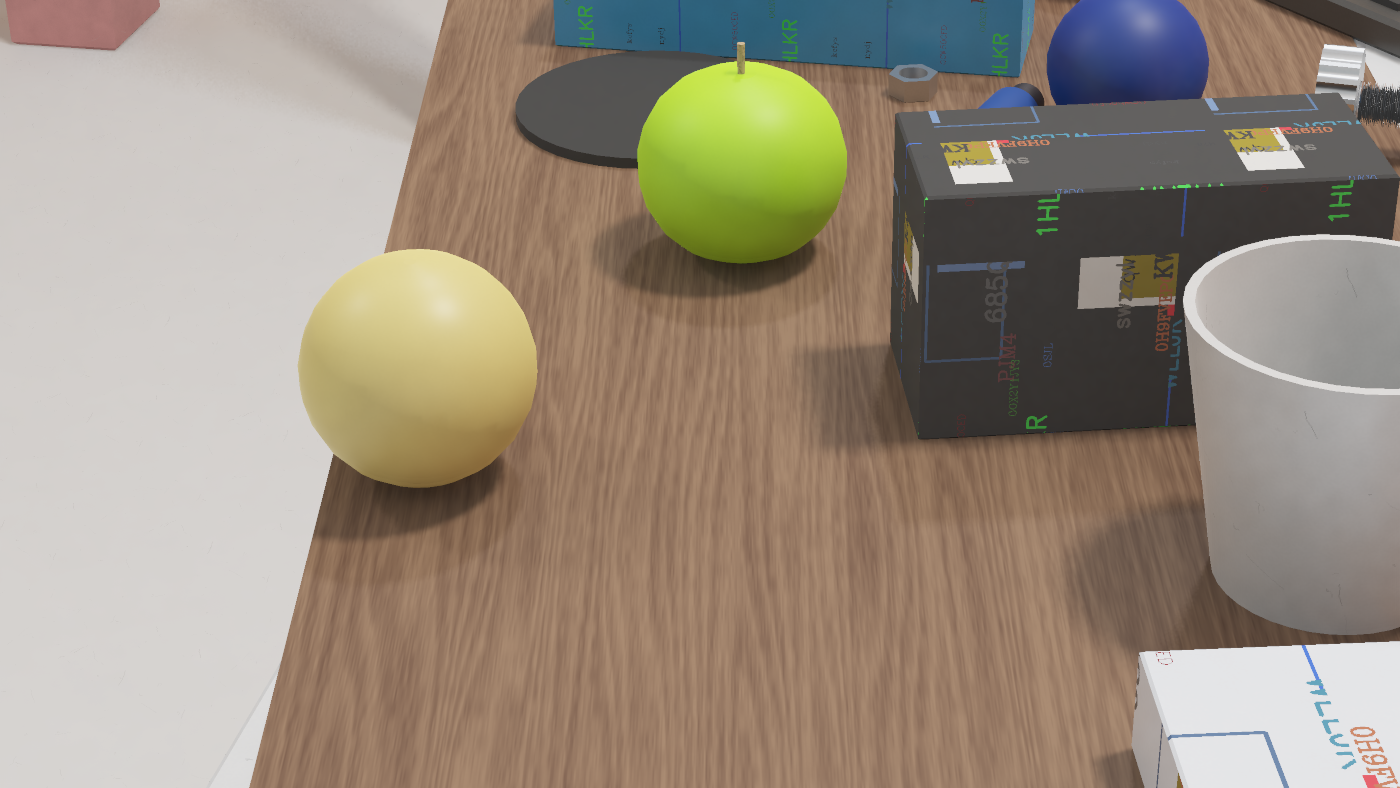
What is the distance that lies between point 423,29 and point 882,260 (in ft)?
6.140

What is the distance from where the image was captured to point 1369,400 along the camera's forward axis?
0.631 meters

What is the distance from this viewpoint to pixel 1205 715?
0.603 metres

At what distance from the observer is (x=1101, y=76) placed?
91.2 cm

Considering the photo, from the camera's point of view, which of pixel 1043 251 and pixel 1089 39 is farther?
pixel 1089 39

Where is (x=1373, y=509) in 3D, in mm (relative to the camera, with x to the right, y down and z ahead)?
(166, 29, 653)

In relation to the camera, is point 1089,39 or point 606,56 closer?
point 1089,39

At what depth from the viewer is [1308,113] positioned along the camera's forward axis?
0.775 m

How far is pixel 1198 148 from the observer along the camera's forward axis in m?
0.755

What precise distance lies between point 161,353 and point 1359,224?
1.481m

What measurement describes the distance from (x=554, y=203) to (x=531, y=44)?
0.478 ft

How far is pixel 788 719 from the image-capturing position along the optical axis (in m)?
0.652

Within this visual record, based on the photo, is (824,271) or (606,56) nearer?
(824,271)

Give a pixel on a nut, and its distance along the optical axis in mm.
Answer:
[913, 83], 978 mm

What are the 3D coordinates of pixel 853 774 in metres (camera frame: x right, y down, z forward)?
(0.037, 0.091, 0.633)

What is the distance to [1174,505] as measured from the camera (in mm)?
736

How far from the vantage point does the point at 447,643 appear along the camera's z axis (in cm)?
68.3

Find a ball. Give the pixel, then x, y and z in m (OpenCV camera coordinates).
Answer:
[417, 368], at (-0.076, -0.007, 0.709)

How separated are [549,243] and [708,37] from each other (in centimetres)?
16.9
